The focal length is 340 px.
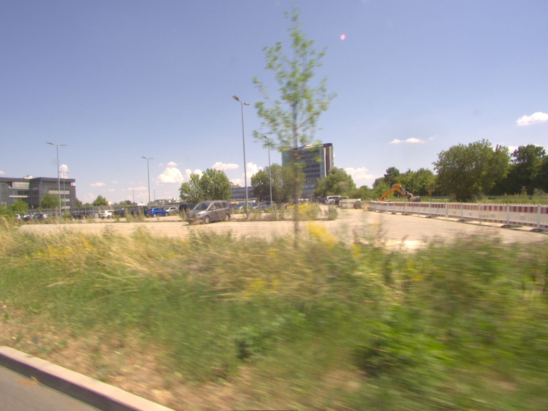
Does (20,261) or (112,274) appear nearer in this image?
(112,274)

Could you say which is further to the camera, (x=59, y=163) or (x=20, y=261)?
(x=59, y=163)

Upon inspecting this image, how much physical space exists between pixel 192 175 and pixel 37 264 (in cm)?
7146

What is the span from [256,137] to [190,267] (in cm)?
241

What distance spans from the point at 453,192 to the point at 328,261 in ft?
141

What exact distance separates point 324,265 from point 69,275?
508 centimetres

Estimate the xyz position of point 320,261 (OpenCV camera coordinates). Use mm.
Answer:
(657, 768, 4846)

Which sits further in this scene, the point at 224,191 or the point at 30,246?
the point at 224,191

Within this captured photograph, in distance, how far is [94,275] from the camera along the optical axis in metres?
5.55

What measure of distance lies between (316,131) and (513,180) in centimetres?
8111

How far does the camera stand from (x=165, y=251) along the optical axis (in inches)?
282

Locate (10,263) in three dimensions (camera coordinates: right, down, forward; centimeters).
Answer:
(-586, 124, 726)

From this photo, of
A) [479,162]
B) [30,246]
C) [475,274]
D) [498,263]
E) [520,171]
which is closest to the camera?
[498,263]

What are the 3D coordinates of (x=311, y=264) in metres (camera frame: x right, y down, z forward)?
(0.57, 0.87, 5.12)

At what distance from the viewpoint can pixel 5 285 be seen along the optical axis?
19.5 feet

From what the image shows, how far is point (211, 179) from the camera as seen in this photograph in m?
71.1

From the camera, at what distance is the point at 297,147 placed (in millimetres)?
5930

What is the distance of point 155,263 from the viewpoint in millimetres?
5952

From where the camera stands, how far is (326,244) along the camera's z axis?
5210 millimetres

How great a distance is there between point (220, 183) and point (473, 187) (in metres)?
46.3

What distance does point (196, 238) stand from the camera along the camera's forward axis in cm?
808

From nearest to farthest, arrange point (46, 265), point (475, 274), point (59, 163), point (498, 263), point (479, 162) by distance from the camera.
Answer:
point (498, 263), point (475, 274), point (46, 265), point (479, 162), point (59, 163)

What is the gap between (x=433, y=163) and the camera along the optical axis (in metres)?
46.0
